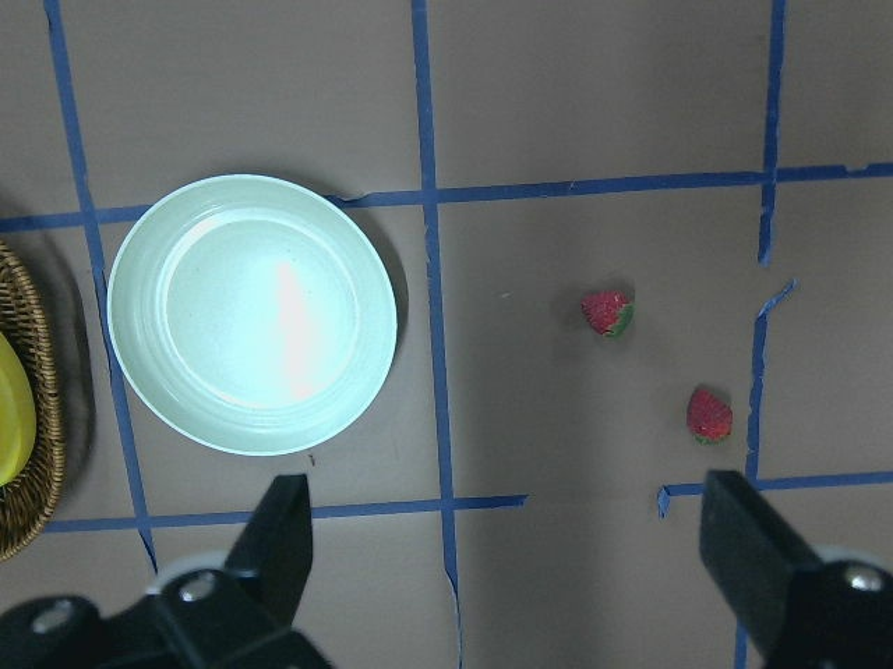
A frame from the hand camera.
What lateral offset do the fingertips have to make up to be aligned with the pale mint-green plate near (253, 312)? left: 16 centimetres
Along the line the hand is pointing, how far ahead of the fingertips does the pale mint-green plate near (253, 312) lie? 31 centimetres
